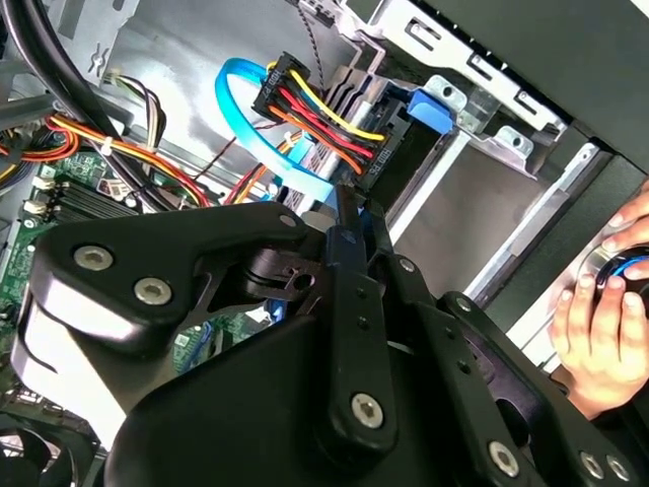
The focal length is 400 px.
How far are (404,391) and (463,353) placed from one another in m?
0.02

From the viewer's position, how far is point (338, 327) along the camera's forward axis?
0.260 feet

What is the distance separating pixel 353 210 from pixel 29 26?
14.5 centimetres

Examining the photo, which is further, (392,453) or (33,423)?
(33,423)

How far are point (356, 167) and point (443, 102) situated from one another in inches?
1.57

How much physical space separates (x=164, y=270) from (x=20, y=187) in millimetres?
296

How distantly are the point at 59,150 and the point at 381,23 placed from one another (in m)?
0.23

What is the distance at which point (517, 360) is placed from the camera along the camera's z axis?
10.2cm

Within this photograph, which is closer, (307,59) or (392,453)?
(392,453)

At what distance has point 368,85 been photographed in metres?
0.17

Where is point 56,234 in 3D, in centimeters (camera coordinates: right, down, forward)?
(-4.7, -0.1, 7.0)

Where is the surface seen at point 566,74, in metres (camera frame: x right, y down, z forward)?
(0.081, -0.056, 0.133)

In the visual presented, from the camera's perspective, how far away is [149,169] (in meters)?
0.24

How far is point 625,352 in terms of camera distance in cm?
34.8

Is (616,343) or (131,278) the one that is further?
(616,343)

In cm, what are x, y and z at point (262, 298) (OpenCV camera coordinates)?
(-1.7, 1.6, 11.1)

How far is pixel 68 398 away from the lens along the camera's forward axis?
0.239 feet

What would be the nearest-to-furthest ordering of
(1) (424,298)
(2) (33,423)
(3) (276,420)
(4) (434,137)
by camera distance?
(3) (276,420) < (1) (424,298) < (4) (434,137) < (2) (33,423)

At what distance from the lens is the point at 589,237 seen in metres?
0.16

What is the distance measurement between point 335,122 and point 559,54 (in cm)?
7.8

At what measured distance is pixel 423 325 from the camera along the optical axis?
0.09 m

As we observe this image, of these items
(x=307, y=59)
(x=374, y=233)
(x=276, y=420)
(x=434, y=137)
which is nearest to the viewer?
(x=276, y=420)

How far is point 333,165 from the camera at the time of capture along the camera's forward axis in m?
0.17
